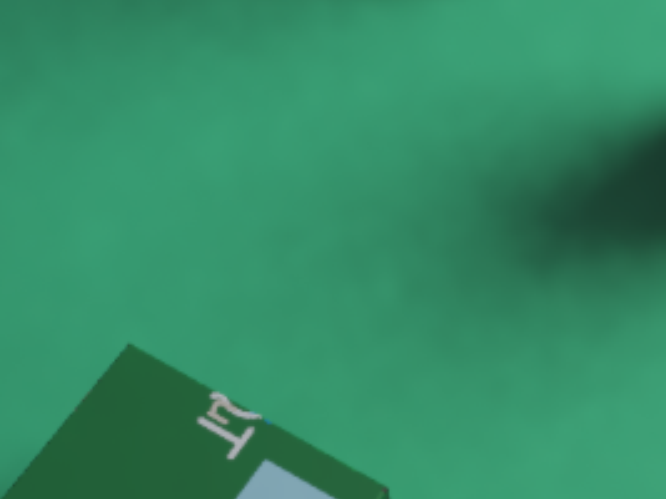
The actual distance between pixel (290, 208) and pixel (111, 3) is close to 120mm.
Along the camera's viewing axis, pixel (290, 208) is 508mm out.
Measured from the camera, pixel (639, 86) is 524mm away.
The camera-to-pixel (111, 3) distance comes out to 568mm.
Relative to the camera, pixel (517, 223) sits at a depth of 496mm.
